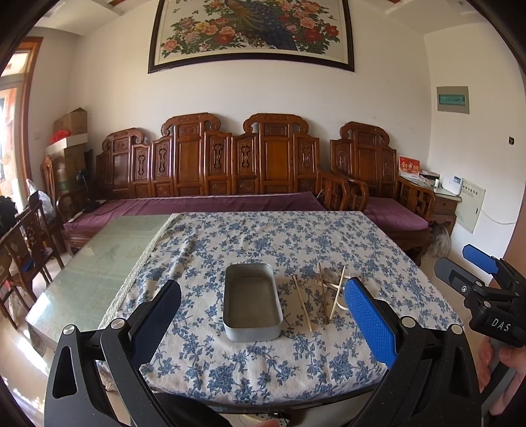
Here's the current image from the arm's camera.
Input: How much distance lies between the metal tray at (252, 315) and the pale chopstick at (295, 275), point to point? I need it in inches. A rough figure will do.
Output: 7 inches
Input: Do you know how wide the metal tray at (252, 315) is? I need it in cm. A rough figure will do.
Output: 13 centimetres
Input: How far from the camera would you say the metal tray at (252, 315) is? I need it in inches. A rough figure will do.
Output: 17 inches
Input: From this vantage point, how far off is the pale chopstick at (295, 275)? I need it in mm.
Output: 575 millimetres
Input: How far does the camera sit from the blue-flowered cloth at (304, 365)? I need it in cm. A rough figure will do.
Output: 32 centimetres
